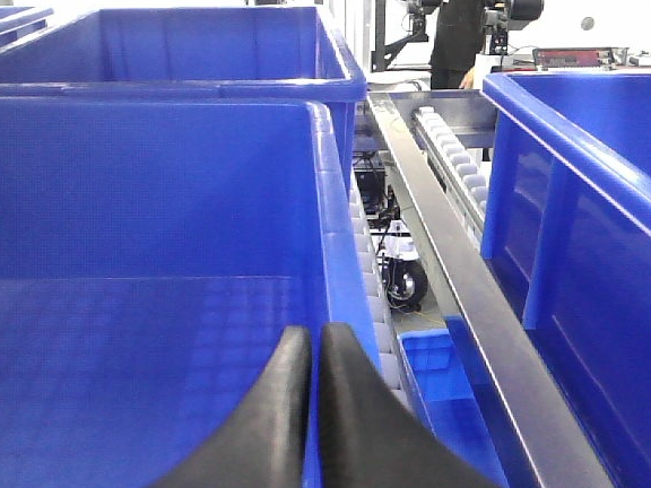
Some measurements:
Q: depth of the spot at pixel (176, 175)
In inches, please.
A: ~17.1 in
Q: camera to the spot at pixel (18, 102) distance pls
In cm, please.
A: ~39.9 cm
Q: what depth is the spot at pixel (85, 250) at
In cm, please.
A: ~46.1 cm
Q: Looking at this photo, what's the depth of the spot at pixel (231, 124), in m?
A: ~0.417 m
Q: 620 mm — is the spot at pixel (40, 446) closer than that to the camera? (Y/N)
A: Y
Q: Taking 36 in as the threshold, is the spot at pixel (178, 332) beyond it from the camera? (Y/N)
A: N
